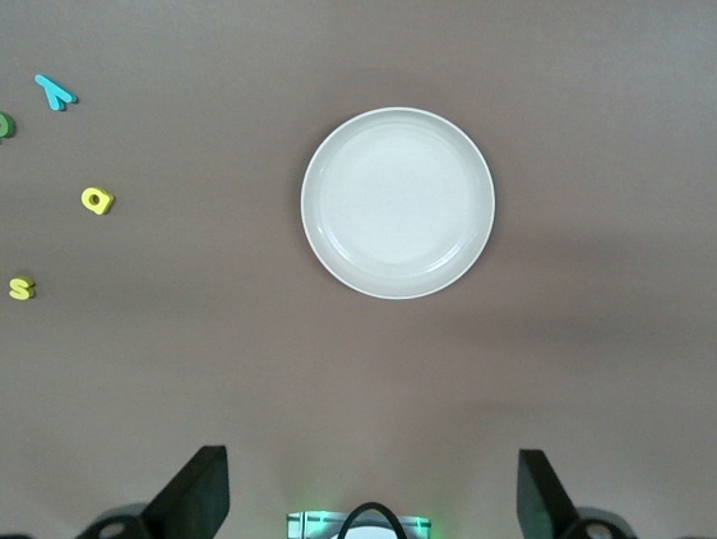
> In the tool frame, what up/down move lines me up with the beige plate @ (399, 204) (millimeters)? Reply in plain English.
In the gripper's own frame, the vertical correction needed to align with the beige plate @ (399, 204) is 97 mm up.
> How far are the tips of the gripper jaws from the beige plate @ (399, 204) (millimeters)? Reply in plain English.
The beige plate @ (399, 204) lies roughly 386 mm from the fingertips.
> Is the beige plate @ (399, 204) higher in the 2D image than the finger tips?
Yes.
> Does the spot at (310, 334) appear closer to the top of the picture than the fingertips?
Yes.
